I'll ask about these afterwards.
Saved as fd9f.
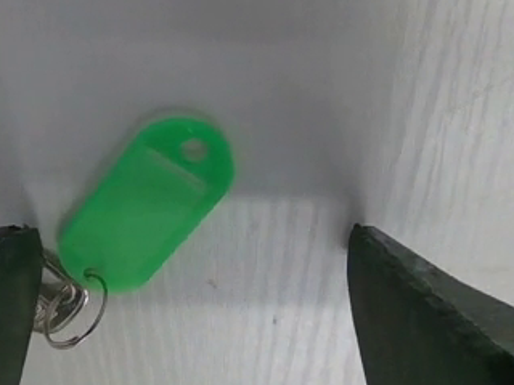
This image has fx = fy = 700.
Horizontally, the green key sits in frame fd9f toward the left.
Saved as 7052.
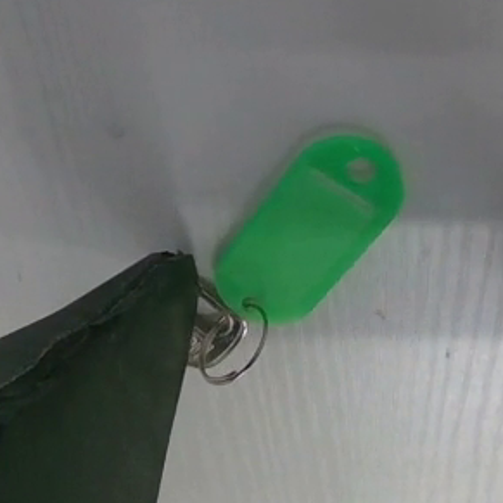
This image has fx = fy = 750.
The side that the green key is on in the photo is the right.
